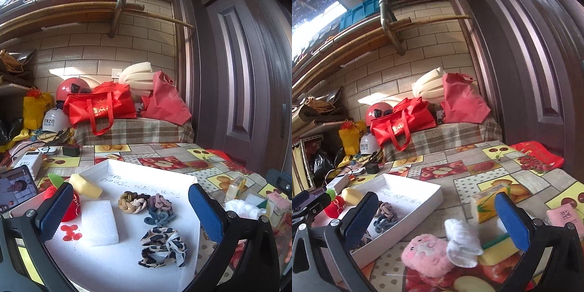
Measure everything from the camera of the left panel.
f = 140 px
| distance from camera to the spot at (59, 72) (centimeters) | 83.0 |
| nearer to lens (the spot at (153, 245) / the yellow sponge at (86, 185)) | spot at (153, 245) |
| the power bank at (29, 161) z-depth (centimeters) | 29.2 |
